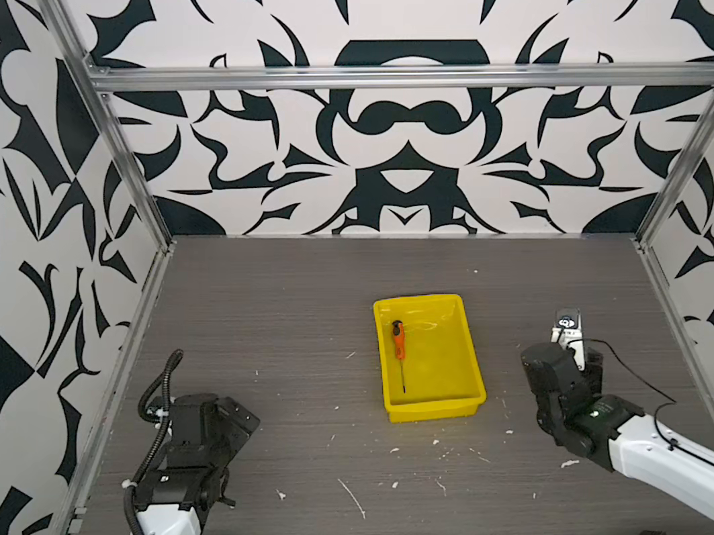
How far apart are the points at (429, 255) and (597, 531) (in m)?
0.688
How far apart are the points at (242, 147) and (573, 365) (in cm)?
80.8
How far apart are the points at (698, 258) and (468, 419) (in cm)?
61.7
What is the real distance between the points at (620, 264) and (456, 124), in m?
0.543
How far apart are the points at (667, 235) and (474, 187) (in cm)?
49.0
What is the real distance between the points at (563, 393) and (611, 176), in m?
0.698
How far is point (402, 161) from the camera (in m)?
1.121
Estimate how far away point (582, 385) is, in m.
0.656
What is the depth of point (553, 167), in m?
1.133
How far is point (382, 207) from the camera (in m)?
1.218
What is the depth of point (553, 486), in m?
0.863
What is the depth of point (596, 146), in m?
1.092
